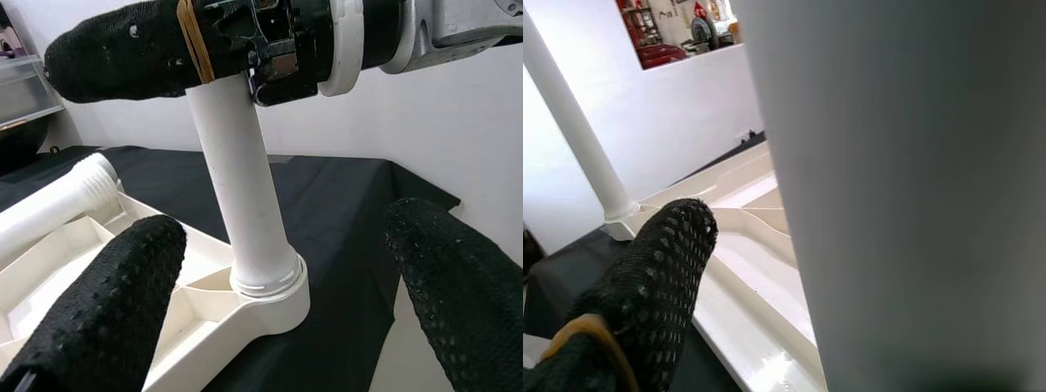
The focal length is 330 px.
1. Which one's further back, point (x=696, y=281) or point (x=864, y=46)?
point (x=696, y=281)
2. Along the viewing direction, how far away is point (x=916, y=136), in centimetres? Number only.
6.5
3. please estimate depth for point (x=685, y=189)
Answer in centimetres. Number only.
44.1
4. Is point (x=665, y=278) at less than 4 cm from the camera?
No
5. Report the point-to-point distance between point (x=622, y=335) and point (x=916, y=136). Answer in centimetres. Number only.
6.6
